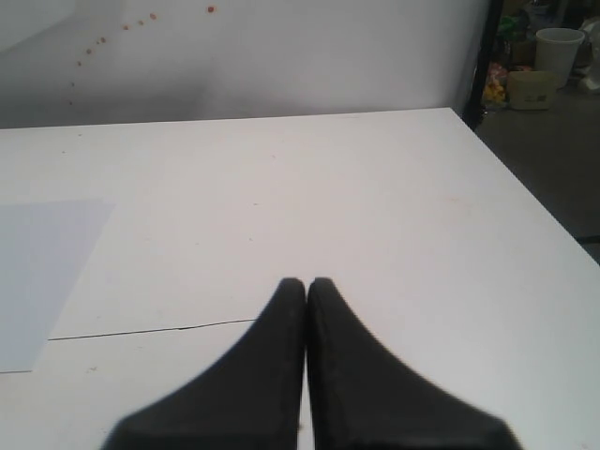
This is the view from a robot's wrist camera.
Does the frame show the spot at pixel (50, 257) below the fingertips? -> no
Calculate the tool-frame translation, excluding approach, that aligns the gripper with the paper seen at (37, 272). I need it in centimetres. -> left by 22.5, down by 12.1
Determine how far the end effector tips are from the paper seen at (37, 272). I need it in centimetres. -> 36.4
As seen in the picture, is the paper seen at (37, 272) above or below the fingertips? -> above
